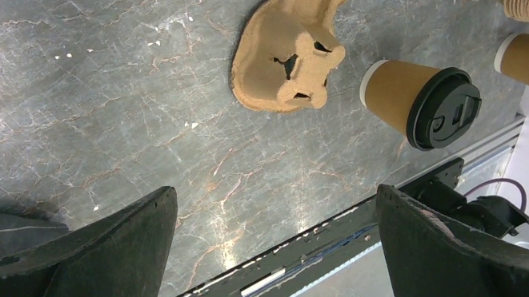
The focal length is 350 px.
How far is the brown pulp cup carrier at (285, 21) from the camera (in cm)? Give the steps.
Real size ≈ 7.6 cm
Edge pixels: (256, 10), (338, 42)
Apparent size = √((338 − 256)² + (42 − 10)²) = 88 px
Depth = focal length × real size / apparent size = 350 × 7.6 / 88 = 30.2 cm
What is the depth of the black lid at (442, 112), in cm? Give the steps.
Real size ≈ 8.6 cm
Edge pixels: (420, 149), (467, 74)
Apparent size = √((467 − 420)² + (149 − 74)²) = 89 px
Depth = focal length × real size / apparent size = 350 × 8.6 / 89 = 33.8 cm
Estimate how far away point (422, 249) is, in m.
0.099
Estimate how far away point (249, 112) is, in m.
0.337
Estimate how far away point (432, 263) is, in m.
0.093
